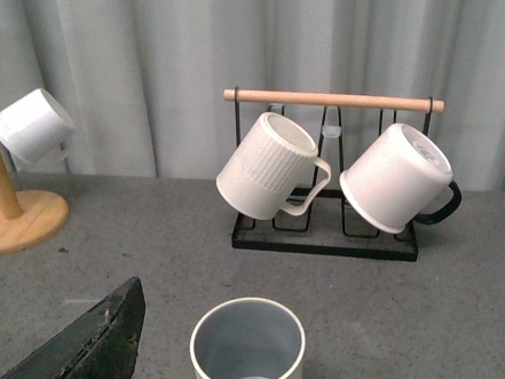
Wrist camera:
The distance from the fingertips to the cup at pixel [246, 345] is 30.3 cm.
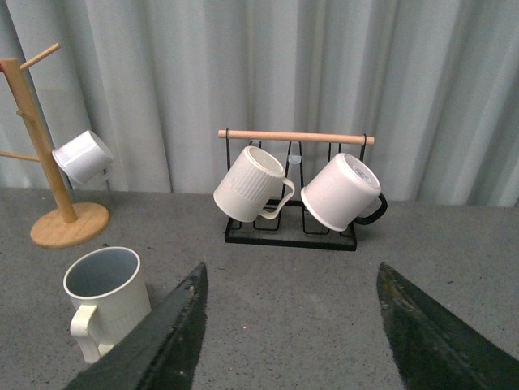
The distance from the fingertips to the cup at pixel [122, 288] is 29.0 cm.
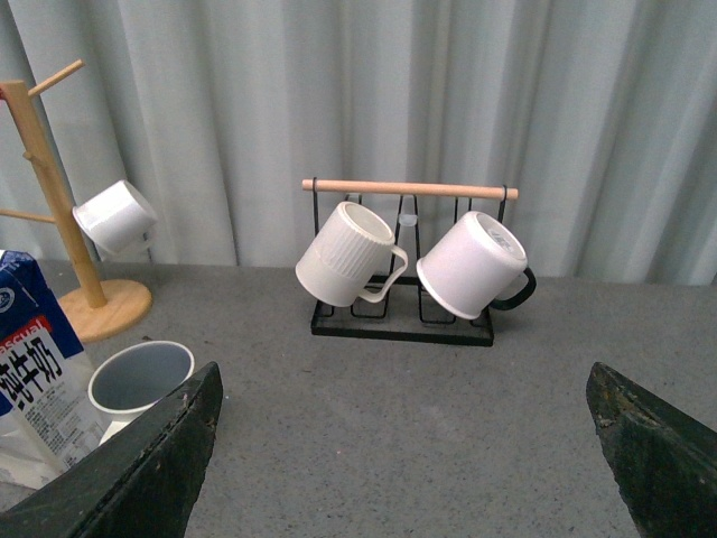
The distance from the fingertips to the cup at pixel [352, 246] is 37.5 cm.
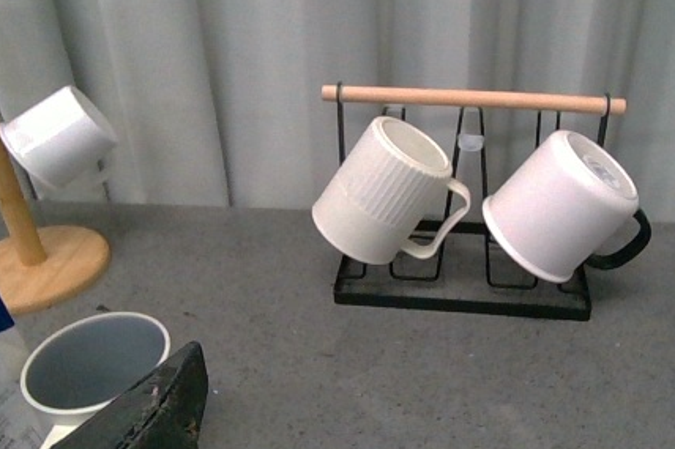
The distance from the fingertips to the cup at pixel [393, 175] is 37.4 cm.
